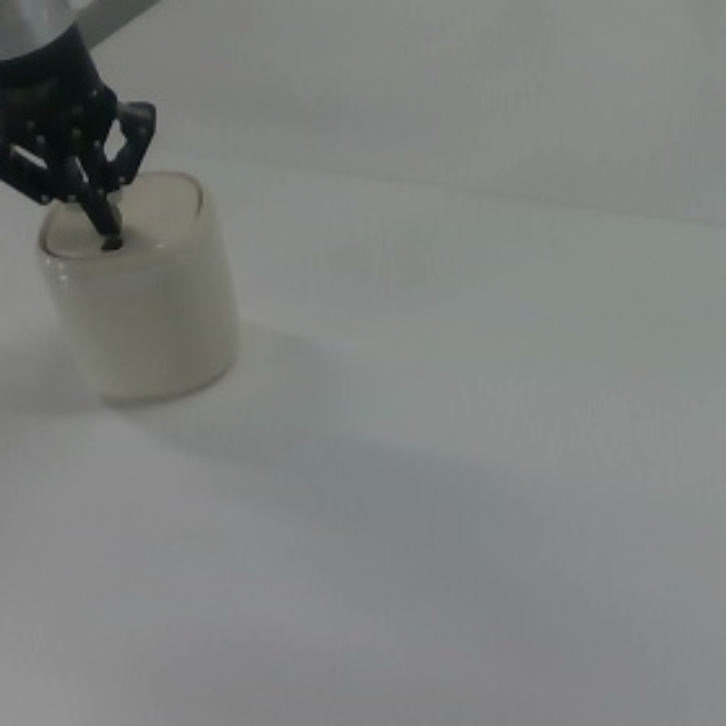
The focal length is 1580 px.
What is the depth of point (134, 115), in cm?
111.7
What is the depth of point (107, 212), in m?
1.16
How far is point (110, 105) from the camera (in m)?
1.10
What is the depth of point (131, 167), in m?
1.14
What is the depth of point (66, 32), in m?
1.07
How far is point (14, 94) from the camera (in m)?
1.06
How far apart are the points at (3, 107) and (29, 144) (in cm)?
5.0
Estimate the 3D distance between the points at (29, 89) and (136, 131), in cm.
8.7
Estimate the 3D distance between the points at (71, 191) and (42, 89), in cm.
10.8
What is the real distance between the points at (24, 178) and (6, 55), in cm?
12.9
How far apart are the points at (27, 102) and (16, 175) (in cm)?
8.7
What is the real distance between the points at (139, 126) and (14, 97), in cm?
9.1
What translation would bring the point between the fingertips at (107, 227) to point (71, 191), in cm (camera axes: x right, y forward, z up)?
-1.7, -4.1, 2.5
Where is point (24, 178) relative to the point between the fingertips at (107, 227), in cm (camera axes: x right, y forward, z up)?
-4.7, -5.3, 3.4
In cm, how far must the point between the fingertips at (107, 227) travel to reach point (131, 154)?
8.2
